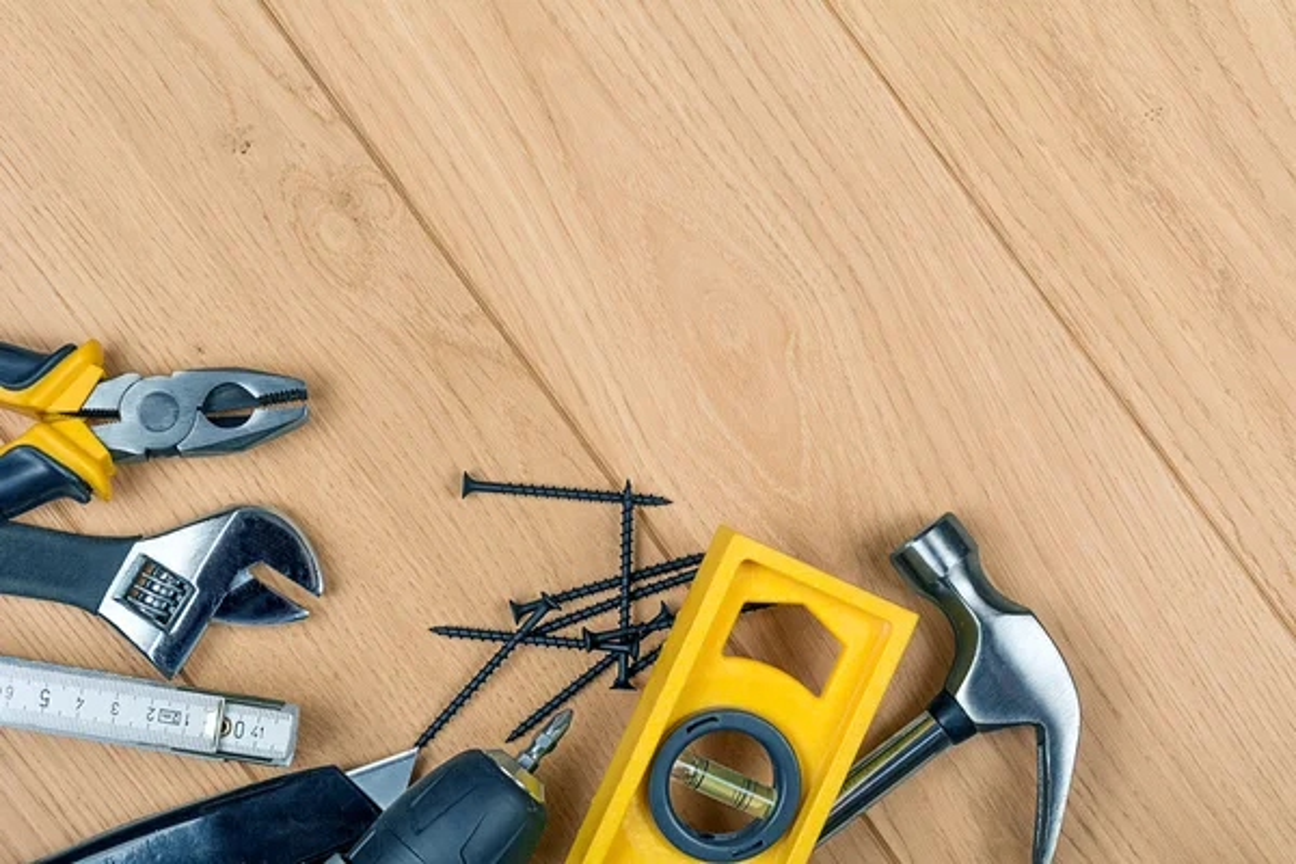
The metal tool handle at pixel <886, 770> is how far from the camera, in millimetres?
approx. 610 mm
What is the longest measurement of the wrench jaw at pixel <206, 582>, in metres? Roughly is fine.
approx. 0.06 m
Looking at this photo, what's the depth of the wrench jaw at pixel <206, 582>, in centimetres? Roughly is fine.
approx. 61 cm
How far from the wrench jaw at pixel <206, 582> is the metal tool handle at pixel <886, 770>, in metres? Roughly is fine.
approx. 0.19 m
